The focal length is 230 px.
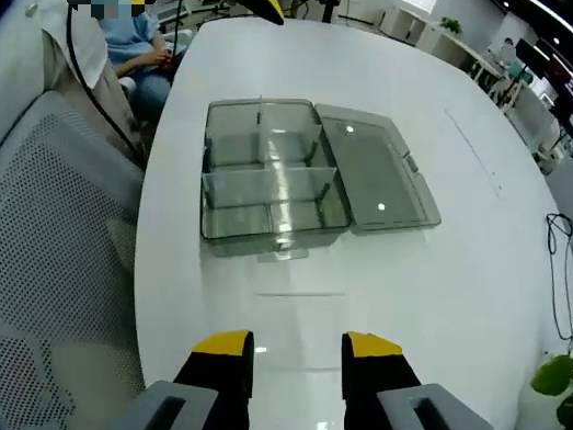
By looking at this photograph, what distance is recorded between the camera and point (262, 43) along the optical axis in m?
0.431

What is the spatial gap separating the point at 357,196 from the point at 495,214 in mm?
305

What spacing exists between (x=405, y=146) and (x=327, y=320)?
22.6 centimetres

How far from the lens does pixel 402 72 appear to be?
1.533ft

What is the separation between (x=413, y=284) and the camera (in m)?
0.207

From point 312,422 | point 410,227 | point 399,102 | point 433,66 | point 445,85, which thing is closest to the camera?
point 312,422

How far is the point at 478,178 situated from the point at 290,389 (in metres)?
0.442

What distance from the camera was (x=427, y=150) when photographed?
31.6 cm

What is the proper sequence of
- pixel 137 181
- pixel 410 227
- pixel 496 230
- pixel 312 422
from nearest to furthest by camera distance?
pixel 312 422 < pixel 410 227 < pixel 137 181 < pixel 496 230

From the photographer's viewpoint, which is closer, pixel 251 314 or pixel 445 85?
pixel 251 314

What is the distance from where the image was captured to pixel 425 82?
1.557 ft

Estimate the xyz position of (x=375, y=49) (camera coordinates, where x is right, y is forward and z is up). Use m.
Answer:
(0.254, 0.527, 0.499)

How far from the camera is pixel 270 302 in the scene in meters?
0.186

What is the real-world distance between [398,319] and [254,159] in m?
0.225

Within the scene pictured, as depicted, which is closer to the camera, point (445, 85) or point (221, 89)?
point (221, 89)

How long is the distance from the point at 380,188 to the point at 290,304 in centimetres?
14.7

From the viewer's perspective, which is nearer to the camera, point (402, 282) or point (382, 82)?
point (402, 282)

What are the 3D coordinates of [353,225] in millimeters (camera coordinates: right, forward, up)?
(54, 182, -8)

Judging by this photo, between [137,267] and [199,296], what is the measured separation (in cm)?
7.0

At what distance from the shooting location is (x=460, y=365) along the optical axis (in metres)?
0.165

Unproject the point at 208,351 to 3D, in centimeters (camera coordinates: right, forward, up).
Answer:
(-3.3, 8.0, -5.5)

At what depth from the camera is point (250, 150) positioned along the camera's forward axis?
0.257 m

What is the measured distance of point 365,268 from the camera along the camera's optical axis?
8.29 inches
